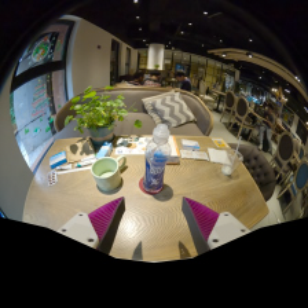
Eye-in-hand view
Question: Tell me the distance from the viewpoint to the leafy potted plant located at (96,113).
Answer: 491 millimetres

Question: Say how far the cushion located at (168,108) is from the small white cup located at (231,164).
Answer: 1039 millimetres

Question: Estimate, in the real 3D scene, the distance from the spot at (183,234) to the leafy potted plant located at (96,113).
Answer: 595 millimetres

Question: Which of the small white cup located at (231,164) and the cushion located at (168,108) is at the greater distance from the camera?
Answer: The cushion

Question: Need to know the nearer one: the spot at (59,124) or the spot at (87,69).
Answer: The spot at (59,124)

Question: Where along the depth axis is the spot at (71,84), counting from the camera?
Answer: 1232 millimetres

